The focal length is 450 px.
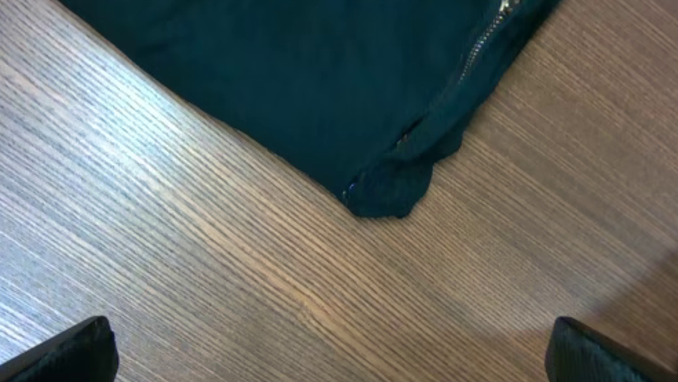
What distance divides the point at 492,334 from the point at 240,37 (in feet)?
0.64

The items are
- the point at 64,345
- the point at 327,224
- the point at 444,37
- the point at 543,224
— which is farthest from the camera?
the point at 543,224

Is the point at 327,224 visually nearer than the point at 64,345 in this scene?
No

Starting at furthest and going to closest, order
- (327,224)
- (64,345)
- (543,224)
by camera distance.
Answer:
1. (543,224)
2. (327,224)
3. (64,345)

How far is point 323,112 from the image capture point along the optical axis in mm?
196

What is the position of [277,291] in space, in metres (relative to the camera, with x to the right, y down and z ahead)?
(-0.030, 0.049, 0.221)

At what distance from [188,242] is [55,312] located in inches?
2.60

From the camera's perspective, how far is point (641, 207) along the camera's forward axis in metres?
0.26

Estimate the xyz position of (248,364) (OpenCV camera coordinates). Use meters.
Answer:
(-0.044, 0.084, 0.217)

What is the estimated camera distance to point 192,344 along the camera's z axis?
0.21 m

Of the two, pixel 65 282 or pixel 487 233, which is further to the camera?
pixel 487 233

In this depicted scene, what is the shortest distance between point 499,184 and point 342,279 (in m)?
0.10

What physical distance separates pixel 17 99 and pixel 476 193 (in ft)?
0.76

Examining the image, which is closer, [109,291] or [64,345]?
[64,345]

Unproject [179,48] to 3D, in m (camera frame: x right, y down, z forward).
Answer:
(-0.068, -0.061, 0.189)

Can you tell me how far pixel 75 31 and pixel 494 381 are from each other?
0.28m

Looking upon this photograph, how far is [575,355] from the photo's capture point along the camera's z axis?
8.7 centimetres

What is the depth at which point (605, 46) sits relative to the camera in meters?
0.26

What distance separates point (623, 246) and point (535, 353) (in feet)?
0.27

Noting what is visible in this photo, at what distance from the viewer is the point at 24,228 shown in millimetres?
203

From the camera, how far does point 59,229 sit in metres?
0.20

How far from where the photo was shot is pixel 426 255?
0.771 feet

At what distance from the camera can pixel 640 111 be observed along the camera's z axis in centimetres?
26.2
